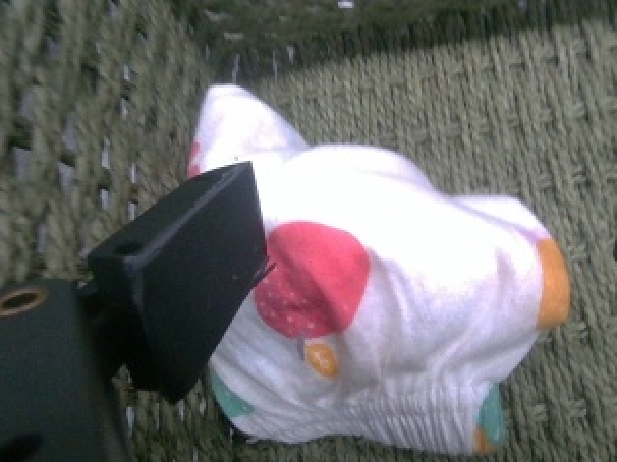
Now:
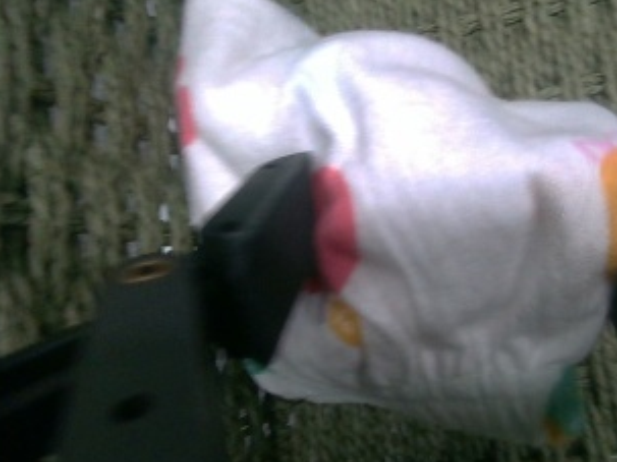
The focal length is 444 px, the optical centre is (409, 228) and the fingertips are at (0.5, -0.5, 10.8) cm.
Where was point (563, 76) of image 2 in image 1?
[490, 180]
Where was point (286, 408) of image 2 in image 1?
[253, 455]
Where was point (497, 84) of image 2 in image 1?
[442, 183]
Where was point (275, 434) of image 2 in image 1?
out of view
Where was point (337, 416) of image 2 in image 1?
[298, 461]
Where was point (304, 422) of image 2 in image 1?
out of view
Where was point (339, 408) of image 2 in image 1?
[301, 452]
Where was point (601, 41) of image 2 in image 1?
[518, 156]
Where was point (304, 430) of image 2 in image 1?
out of view
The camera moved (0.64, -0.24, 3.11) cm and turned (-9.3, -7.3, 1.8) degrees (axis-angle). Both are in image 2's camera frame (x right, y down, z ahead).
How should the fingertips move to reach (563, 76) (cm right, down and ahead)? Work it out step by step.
In image 1: (490, 180)
Lens distortion: small
Without the rotation = (490, 180) rotated by (9.3, 7.3, -1.8) degrees = (551, 99)
Disparity in y = 99 − 76 = 23 px
Pixels from centre = 99 − 228 = -129 px
Depth = (focal length × move down − pixels from centre × move ahead) ÷ disparity = (444 × (-0.24) − (-129) × 3.11) ÷ 23 = (-106.56 − (-401.19)) ÷ 23 = 294.63 ÷ 23 = 12.8 cm
Right of the camera = (x − centre x) × depth ÷ focal length = (563 − 409) × 12.8 ÷ 444 = 4.4 cm
Down from the camera = (y − centre y) × depth ÷ focal length = (76 − 228) × 12.8 ÷ 444 = -4.4 cm
From the fingertips = (right, down, depth) − fingertips = (4.4, -4.4, 12.8) − (0.5, -0.5, 10.8) = (3.9, -3.9, 2.0) cm
Would the fingertips close on that exact spot? no
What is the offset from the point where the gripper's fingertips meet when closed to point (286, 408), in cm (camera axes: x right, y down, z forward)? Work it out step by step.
In image 1: (253, 455)
Lens distortion: small
Without the rotation = (253, 455) rotated by (9.3, 7.3, -1.8) degrees = (327, 368)
Disparity in x = 327 − 286 = 41 px
Pixels from centre = 327 − 409 = -82 px
Depth = (focal length × move right − pixels from centre × move ahead) ÷ disparity = (444 × 0.64 − (-82) × 3.11) ÷ 41 = (284.16 − (-255.02)) ÷ 41 = 539.18 ÷ 41 = 13.2 cm
Right of the camera = (x − centre x) × depth ÷ focal length = (286 − 409) × 13.2 ÷ 444 = -3.7 cm
Down from the camera = (y − centre y) × depth ÷ focal length = (408 − 228) × 13.2 ÷ 444 = 5.4 cm
From the fingertips = (right, down, depth) − fingertips = (-3.7, 5.4, 13.2) − (0.5, -0.5, 10.8) = (-4.2, 5.9, 2.4) cm
Would the fingertips close on that exact spot? no
